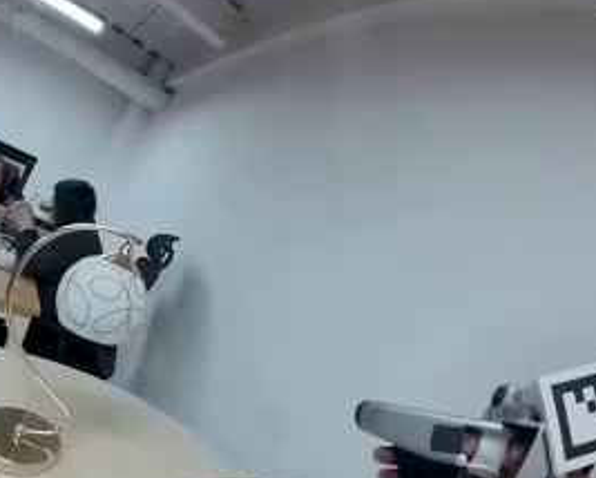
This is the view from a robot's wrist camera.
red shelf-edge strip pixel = Red shelf-edge strip not visible
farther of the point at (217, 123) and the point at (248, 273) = The point at (217, 123)
